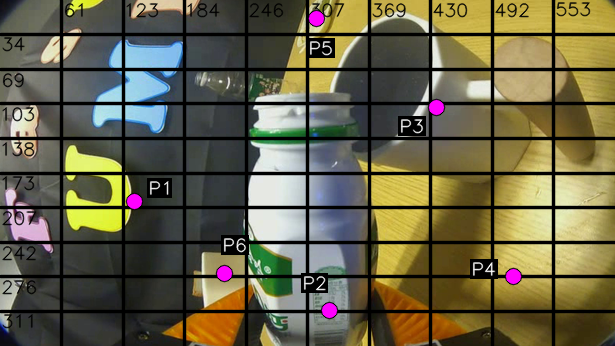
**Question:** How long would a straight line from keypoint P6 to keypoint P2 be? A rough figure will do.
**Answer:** ~45 centimeters

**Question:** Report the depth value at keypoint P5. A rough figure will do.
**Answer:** ~46 centimeters

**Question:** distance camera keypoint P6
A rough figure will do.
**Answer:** ~47 centimeters

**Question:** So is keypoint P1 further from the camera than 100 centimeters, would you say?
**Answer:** no

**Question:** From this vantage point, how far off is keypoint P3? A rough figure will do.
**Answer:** ~8 centimeters

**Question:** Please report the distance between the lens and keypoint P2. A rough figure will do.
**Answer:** ~9 centimeters

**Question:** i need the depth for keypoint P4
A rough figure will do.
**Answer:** ~10 centimeters

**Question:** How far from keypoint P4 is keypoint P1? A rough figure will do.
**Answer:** ~88 centimeters

